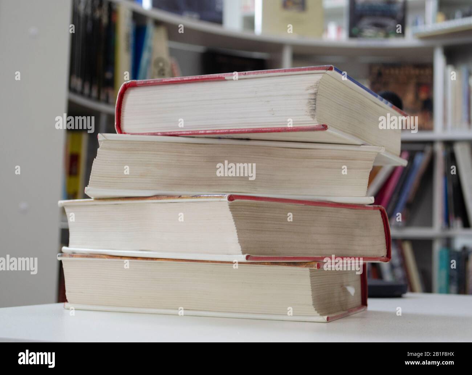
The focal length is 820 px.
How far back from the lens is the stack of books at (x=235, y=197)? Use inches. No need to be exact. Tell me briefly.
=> The distance from the camera to the stack of books at (x=235, y=197) is 25 inches.
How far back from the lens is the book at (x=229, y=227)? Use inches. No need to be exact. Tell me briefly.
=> The distance from the camera to the book at (x=229, y=227) is 26 inches.
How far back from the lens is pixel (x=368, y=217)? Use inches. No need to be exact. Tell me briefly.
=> The distance from the camera to pixel (x=368, y=217) is 29 inches.
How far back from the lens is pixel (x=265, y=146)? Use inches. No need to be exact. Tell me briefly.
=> The distance from the camera to pixel (x=265, y=146) is 27 inches.
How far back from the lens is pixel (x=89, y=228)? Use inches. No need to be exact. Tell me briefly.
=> The distance from the camera to pixel (x=89, y=228) is 28 inches.
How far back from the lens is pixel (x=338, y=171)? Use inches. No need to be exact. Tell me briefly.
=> The distance from the camera to pixel (x=338, y=171) is 27 inches.
